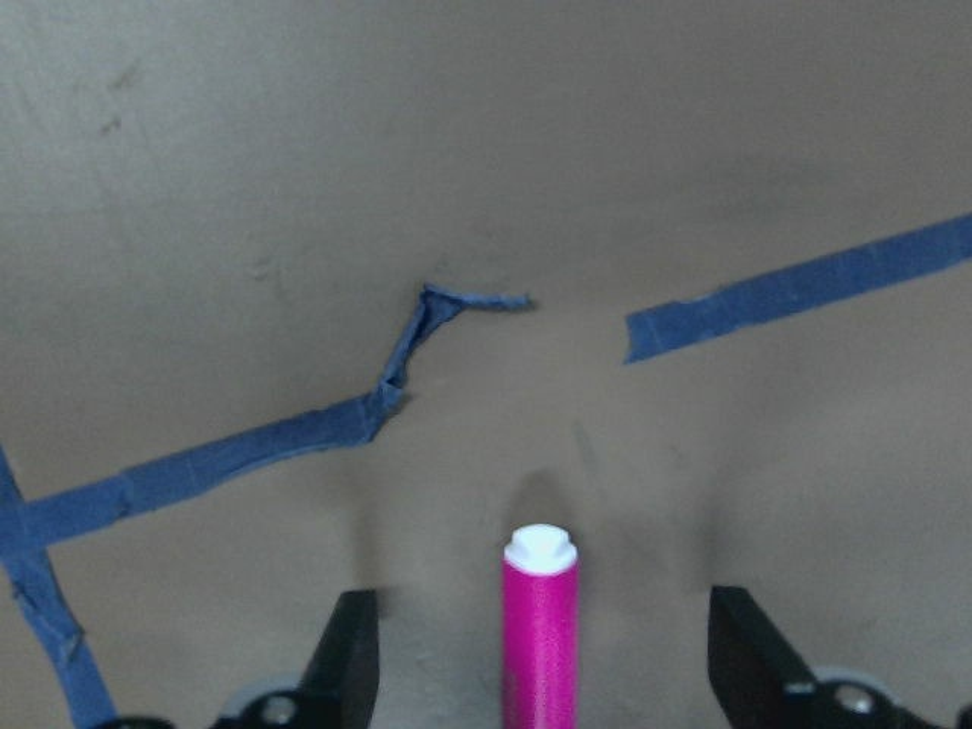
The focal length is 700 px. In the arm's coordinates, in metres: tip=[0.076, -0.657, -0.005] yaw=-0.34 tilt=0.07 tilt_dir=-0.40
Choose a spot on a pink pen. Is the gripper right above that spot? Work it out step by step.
Pink pen: at (539, 637)
Going straight down, the gripper lands at: (542, 623)
Offset right in the image: about -0.003 m
Offset up in the image: about 0.004 m
Image right, in the arm's axes = (cos(yaw), sin(yaw)) = (cos(-0.34), sin(-0.34)) = (0.943, -0.333)
Image up, in the arm's axes = (-sin(yaw), cos(yaw)) = (0.333, 0.943)
Move = offset right * image right + offset up * image up = -0.003 * (0.943, -0.333) + 0.004 * (0.333, 0.943) = (-0.001, 0.005) m
Goal = tip + move = (0.076, -0.657) + (-0.001, 0.005) = (0.075, -0.652) m
Length of the move = sqrt((-0.001)^2 + 0.005^2) = 0.005 m
Lined up (within 0.02 m)? 0.005 < 0.02, so yes
